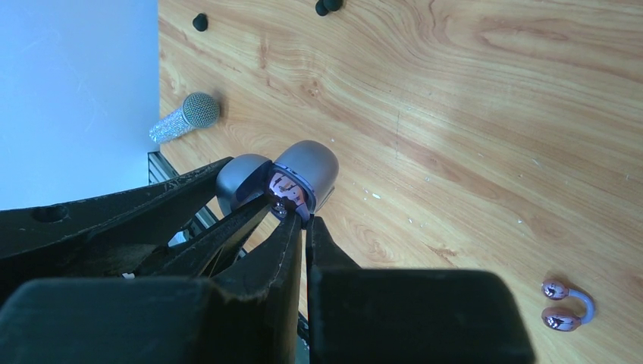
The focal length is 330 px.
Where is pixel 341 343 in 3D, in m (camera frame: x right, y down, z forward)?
(0.002, 0.015, 0.030)

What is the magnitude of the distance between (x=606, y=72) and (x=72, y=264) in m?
0.258

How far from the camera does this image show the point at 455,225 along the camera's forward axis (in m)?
0.245

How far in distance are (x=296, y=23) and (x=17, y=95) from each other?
1.741ft

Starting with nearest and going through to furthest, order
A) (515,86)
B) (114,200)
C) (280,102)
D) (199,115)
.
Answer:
(114,200), (515,86), (280,102), (199,115)

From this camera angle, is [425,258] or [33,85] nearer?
[425,258]

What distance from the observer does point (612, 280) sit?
184 millimetres

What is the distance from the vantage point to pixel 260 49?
37.4 cm

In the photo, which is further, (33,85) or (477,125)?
(33,85)

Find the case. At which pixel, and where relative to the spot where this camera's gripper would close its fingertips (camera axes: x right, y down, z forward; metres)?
(310, 164), offset (0.003, -0.024, -0.010)

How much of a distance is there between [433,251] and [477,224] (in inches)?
1.79

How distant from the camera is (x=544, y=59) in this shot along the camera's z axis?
186 mm

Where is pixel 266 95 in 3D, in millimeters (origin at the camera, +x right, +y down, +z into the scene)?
(-61, -99, 384)

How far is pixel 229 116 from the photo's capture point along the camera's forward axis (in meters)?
0.455

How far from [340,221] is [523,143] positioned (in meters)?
0.183

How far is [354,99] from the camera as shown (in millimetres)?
291

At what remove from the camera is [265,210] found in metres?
0.152

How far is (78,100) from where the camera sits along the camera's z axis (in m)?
0.603
